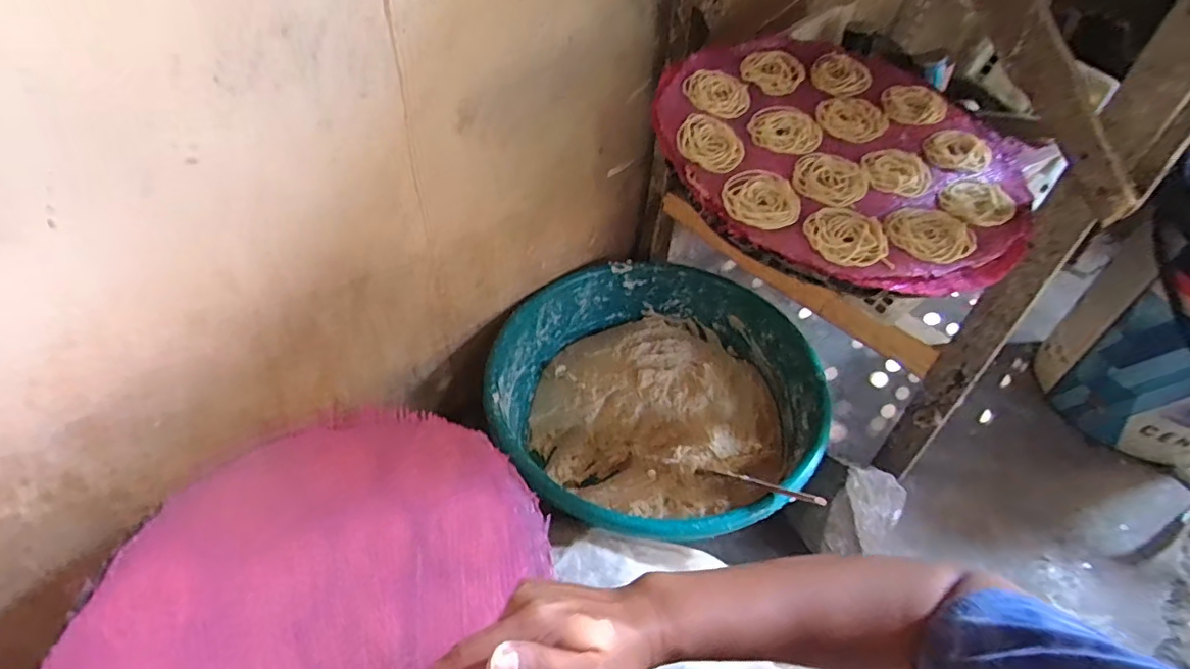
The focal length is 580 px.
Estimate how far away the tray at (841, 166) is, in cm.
56.6
